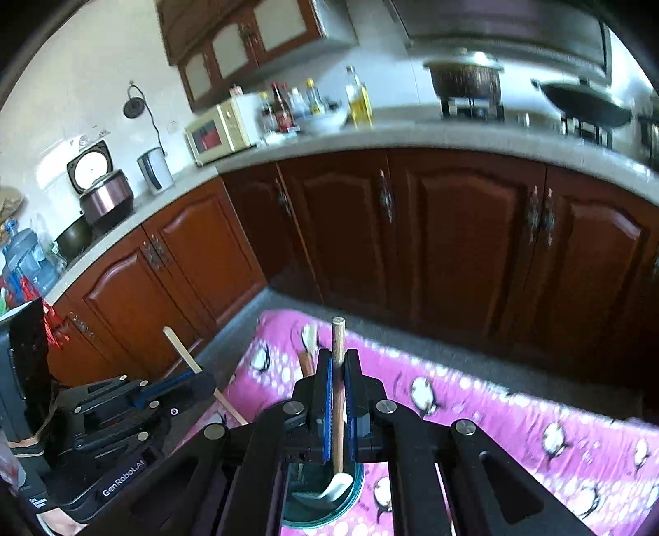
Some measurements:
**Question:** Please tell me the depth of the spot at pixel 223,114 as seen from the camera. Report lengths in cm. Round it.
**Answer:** approx. 94 cm

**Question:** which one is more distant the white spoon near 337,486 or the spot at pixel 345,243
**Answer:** the spot at pixel 345,243

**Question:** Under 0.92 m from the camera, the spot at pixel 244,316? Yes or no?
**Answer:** no

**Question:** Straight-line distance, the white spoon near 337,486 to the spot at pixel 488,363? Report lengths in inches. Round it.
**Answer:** approx. 34 in

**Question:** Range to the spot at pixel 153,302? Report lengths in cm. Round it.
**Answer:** approx. 88 cm

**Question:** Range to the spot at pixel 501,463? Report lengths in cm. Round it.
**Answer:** approx. 5 cm

